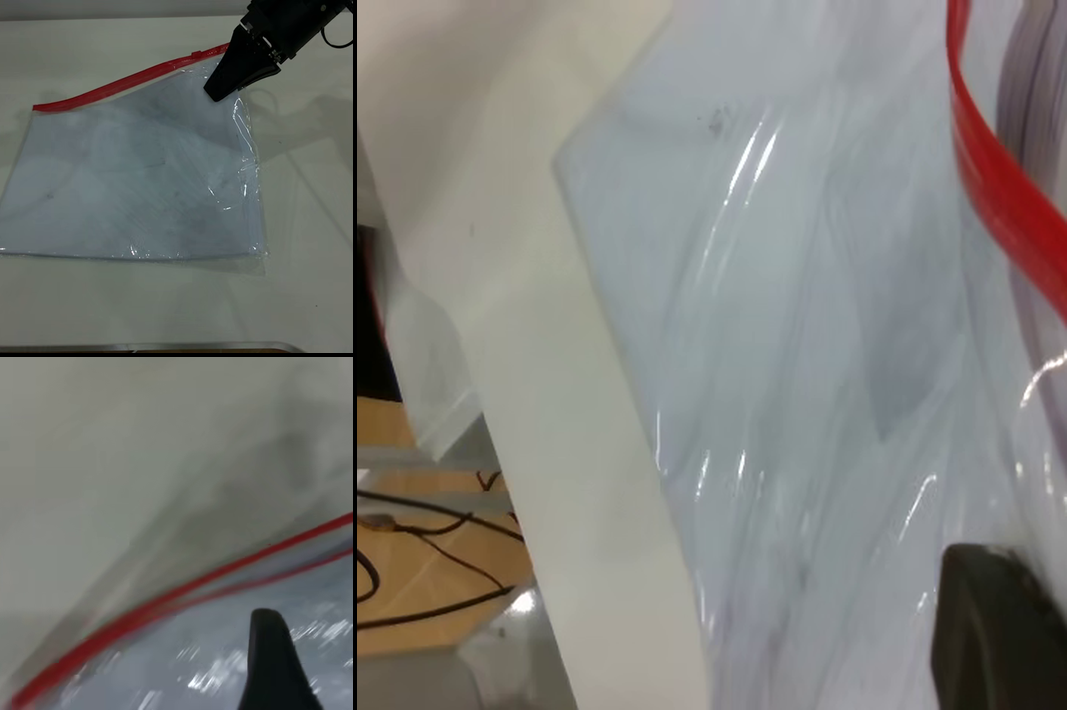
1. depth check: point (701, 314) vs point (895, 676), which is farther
point (701, 314)
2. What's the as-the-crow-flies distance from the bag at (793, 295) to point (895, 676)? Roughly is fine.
12 centimetres
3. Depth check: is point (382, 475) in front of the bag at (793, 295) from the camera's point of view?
no
